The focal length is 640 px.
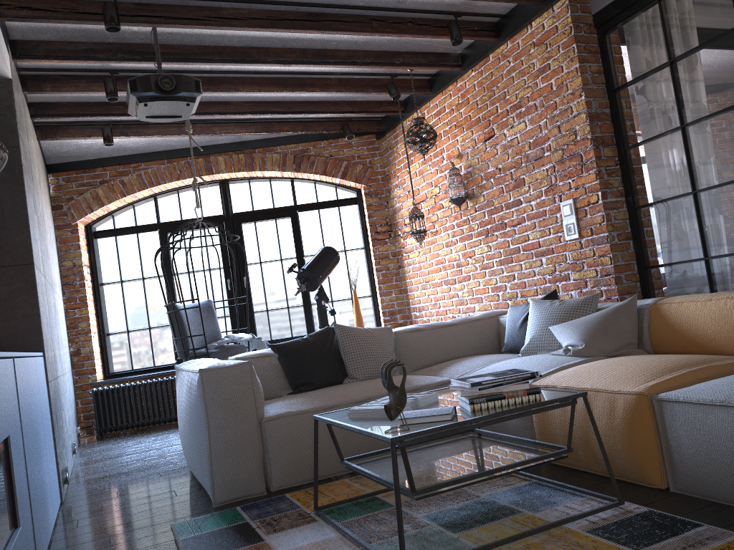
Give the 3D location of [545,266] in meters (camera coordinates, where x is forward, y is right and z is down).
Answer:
(4.46, 1.26, -0.09)

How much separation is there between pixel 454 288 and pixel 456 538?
3637mm

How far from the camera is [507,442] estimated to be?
2.53 metres

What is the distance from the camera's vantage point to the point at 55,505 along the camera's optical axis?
3.19m

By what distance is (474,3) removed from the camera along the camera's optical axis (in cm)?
424

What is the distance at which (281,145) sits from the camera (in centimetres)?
658

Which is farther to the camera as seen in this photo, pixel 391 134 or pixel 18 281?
pixel 391 134

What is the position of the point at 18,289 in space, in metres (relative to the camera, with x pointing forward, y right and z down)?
(3.53, -1.93, 0.06)

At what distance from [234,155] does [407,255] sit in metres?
2.05

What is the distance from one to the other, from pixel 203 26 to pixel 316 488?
2730 mm

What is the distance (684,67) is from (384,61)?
2.11m

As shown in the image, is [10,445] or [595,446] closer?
[10,445]

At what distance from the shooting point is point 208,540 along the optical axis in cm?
247

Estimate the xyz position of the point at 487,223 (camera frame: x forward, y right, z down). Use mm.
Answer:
(5043, 958, -445)

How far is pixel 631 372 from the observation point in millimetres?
2568

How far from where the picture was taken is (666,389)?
2.36 metres

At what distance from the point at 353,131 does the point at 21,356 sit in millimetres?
4350

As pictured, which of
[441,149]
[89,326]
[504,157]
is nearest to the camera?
[504,157]

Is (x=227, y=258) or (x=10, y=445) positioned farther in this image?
(x=227, y=258)

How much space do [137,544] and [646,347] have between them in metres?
2.54

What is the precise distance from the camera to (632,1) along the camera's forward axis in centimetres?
374

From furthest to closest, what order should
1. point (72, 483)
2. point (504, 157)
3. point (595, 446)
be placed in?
point (504, 157), point (72, 483), point (595, 446)

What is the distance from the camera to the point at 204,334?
15.6 feet
